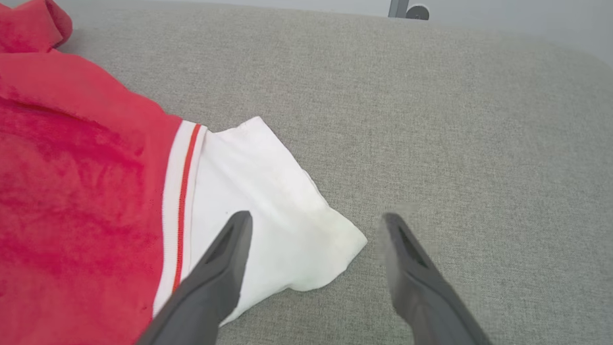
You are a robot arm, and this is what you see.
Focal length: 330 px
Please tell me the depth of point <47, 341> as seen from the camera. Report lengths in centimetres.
16.6
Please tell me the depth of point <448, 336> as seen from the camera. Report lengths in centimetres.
6.5
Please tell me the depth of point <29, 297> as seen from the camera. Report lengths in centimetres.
17.7
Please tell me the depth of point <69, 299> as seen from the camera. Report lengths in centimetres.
17.8
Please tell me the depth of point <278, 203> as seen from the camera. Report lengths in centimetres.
20.5
